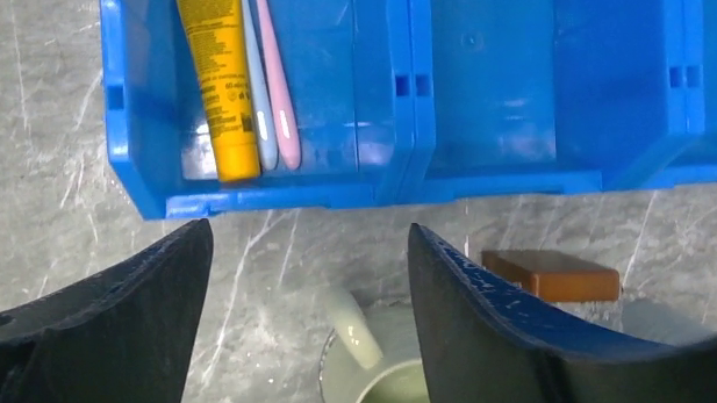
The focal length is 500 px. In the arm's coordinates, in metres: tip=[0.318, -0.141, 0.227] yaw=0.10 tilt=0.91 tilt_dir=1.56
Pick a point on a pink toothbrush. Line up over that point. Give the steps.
Pink toothbrush: pixel (272, 56)
Where the gripper would land: (283, 208)
Error right in the image ≈ -0.007 m
Error up in the image ≈ 0.103 m
Image right, in the arm's axes = (cos(yaw), sin(yaw)) = (cos(0.10), sin(0.10)) = (0.995, 0.100)
Image up, in the arm's axes = (-sin(yaw), cos(yaw)) = (-0.100, 0.995)
Move = error right * image right + error up * image up = -0.007 * (0.995, 0.100) + 0.103 * (-0.100, 0.995) = (-0.017, 0.102) m
Target = tip + move = (0.318, -0.141) + (-0.017, 0.102) = (0.301, -0.039) m
Length of the move = sqrt((-0.017)^2 + 0.102^2) = 0.103 m
Already lined up (within 0.02 m)? 0.103 >= 0.02, so no
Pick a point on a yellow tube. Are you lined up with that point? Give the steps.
Yellow tube: pixel (219, 67)
Where the gripper would land: (283, 208)
Error right in the image ≈ -0.042 m
Error up in the image ≈ 0.091 m
Image right, in the arm's axes = (cos(yaw), sin(yaw)) = (cos(0.10), sin(0.10)) = (0.995, 0.100)
Image up, in the arm's axes = (-sin(yaw), cos(yaw)) = (-0.100, 0.995)
Move = error right * image right + error up * image up = -0.042 * (0.995, 0.100) + 0.091 * (-0.100, 0.995) = (-0.051, 0.086) m
Target = tip + move = (0.318, -0.141) + (-0.051, 0.086) = (0.267, -0.055) m
Length of the move = sqrt((-0.051)^2 + 0.086^2) = 0.100 m
Lined up (within 0.02 m)? 0.100 >= 0.02, so no
